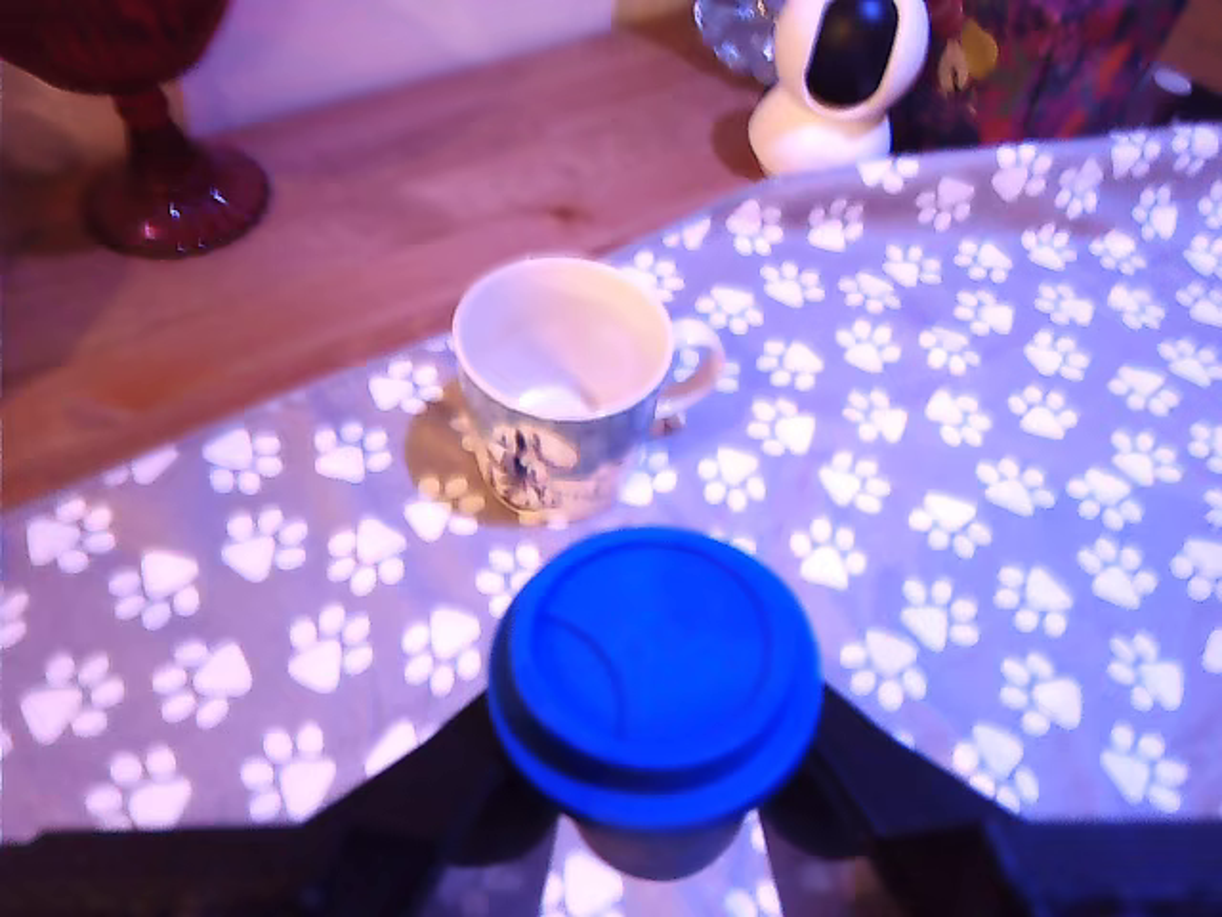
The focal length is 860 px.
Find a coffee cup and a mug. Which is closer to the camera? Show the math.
Coffee cup: at (655, 679), depth ≈ 8.7 cm
Mug: at (566, 344), depth ≈ 37.2 cm
Depths: 8.7 < 37.2
Closer: coffee cup
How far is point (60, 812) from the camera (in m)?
0.28
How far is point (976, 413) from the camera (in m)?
0.42
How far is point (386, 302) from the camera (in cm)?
42.9
